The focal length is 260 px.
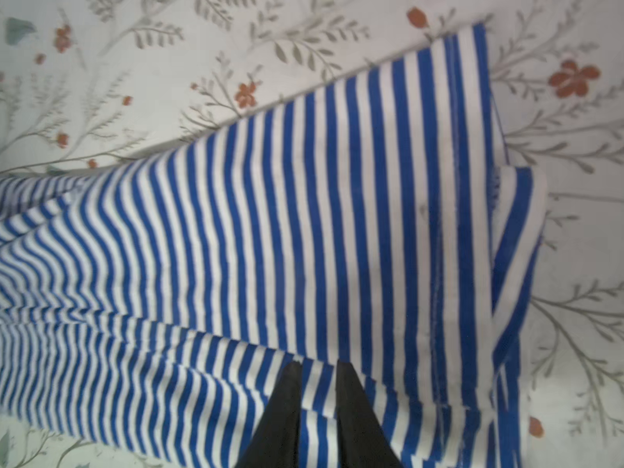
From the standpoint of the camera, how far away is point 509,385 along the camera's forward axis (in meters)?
0.100

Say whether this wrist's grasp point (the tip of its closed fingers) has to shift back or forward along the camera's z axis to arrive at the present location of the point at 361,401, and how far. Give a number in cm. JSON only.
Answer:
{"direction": "back", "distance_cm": 2.3}

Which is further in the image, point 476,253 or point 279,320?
point 279,320

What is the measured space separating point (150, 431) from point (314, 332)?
114 millimetres

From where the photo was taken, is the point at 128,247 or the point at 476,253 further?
the point at 128,247

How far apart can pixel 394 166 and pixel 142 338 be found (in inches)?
6.41

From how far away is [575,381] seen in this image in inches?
3.89

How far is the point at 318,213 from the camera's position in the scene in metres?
0.120

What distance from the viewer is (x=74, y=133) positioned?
0.172m

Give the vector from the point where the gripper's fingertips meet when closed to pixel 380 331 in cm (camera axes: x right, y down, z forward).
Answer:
(2.9, -0.8, 2.0)

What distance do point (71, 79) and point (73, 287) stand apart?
0.125m

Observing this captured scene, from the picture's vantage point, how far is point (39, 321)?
17.9 centimetres

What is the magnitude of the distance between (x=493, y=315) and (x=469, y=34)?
103 millimetres

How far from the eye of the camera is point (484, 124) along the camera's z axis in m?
0.098

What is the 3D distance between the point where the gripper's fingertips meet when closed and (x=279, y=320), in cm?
3.9

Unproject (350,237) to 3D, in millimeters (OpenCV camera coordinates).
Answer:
(17, 1, 117)

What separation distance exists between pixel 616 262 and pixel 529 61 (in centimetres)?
7.8

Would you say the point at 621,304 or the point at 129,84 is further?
the point at 129,84

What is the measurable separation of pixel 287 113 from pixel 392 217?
68mm

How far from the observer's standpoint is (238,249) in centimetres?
13.3

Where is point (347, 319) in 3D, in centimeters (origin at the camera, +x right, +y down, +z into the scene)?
(1.6, 3.7, 12.0)

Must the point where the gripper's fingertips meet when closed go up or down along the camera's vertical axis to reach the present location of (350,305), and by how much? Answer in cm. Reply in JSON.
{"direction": "up", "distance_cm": 1.8}

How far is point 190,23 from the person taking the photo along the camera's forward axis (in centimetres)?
14.3

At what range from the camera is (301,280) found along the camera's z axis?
12.5 cm

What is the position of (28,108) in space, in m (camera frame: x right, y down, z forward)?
(-0.195, -0.081, 0.184)
